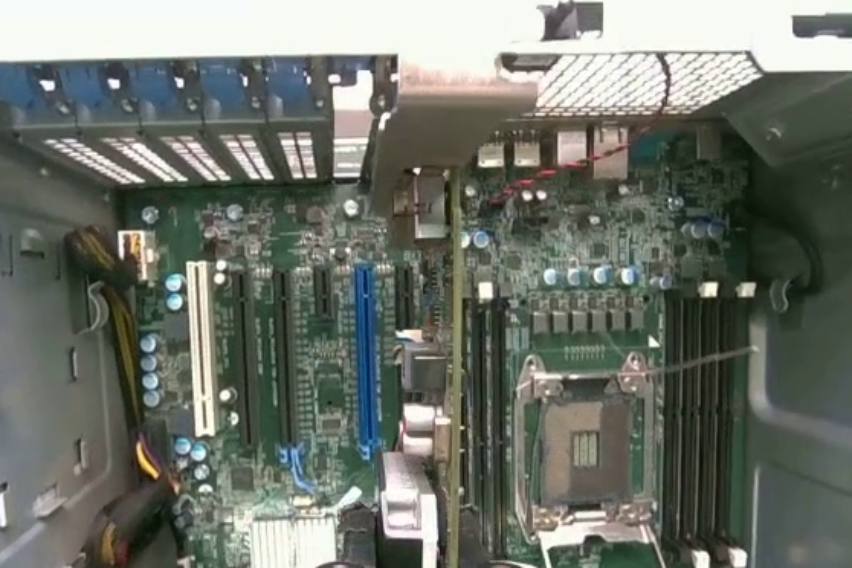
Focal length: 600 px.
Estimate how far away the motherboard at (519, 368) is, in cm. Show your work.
Actual span ≈ 31.7 cm
Opposite edges: (141, 353), (742, 377)
Apparent span = sqrt((742 - 141)^2 + (377 - 353)^2) = 601 px
Depth = focal length * actual span / apparent span = 600 * 31.7 / 601 = 31.6 cm
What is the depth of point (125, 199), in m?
0.298
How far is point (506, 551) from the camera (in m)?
0.320
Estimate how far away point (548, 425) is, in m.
0.317
